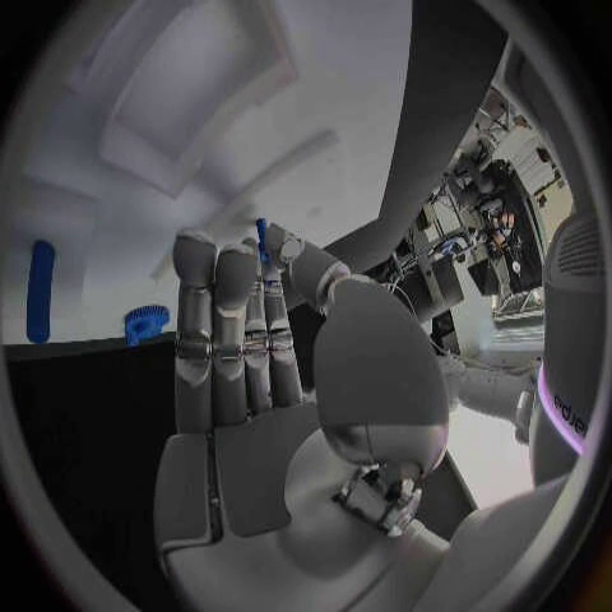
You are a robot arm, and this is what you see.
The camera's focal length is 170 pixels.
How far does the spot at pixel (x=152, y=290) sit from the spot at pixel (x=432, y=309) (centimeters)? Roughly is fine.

134 cm

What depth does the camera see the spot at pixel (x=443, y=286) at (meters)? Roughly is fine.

0.95 m

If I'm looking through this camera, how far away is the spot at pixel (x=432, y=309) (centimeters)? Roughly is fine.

97 cm

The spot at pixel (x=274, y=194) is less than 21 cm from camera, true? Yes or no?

yes

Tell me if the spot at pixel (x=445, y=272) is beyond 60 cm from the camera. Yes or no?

yes

